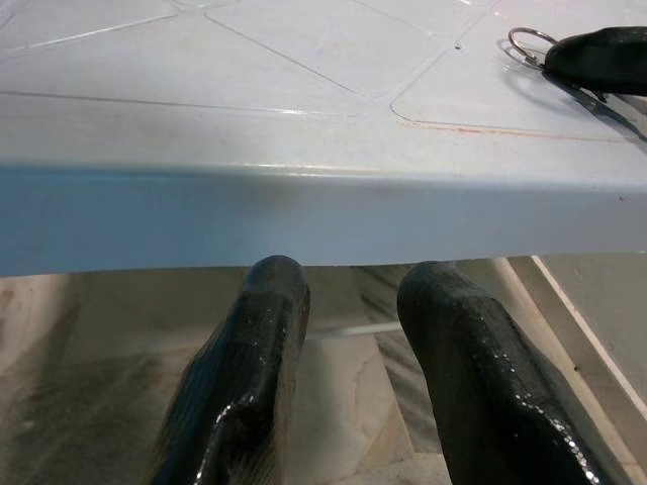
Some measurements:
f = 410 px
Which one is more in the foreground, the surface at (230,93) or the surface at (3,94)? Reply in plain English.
It looks like the surface at (3,94) is nearer.

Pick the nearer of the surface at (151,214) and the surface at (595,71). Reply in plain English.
Closer: the surface at (151,214)

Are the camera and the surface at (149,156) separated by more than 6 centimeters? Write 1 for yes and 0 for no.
1

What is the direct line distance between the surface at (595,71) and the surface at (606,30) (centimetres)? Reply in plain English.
Just about 1.9 centimeters.

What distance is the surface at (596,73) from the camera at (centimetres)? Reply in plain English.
22.0 centimeters.

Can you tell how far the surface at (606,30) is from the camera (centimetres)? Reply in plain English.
I'd say 21.4 centimeters.

